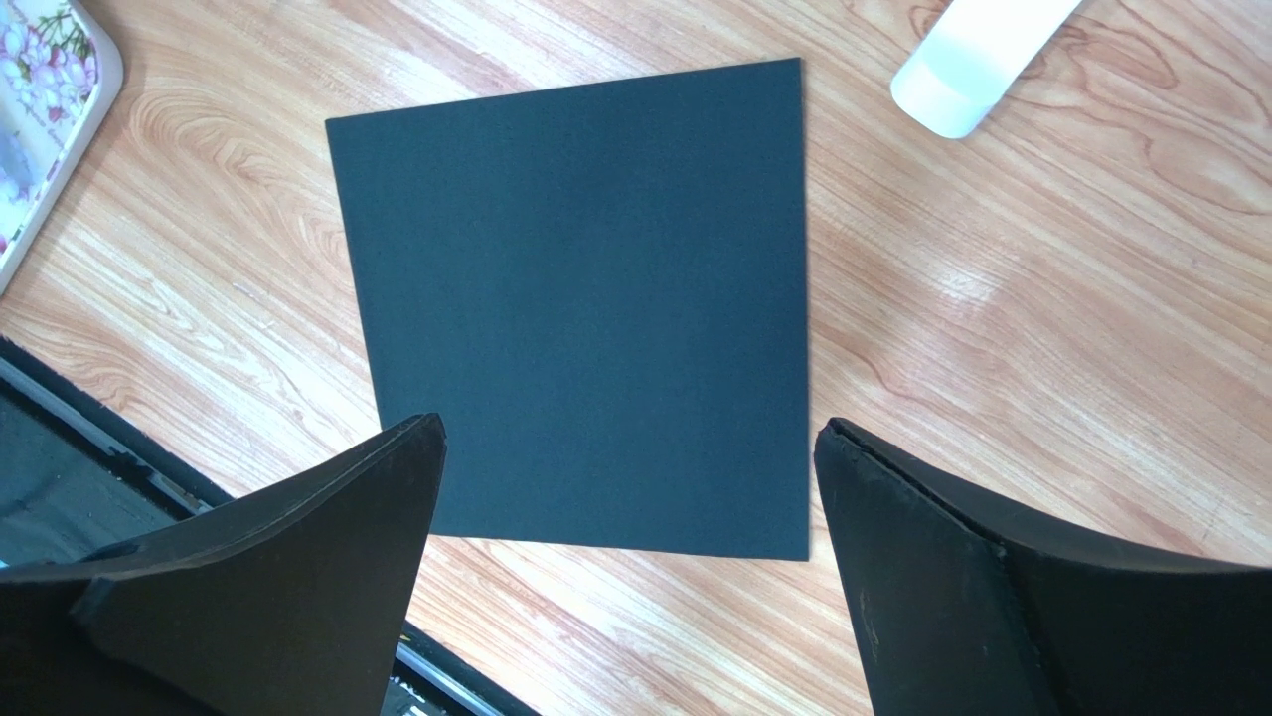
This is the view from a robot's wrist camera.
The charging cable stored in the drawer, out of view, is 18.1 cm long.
[request] Give me the width of the napkin seen at 582,297, please. Answer in a sentence.
[reply] My estimate is 19.9 cm.
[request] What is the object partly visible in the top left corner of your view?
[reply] It is a white-rimmed tray with a purple and pink floral pattern.
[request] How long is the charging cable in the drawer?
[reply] The charging cable in the drawer is 18.1 cm long.
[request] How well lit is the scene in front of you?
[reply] Brightly lit, with a little glare
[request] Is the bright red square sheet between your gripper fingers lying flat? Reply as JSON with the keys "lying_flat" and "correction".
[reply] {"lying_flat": true, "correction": "The square sheet is a dark blue-black colour, not bright red."}
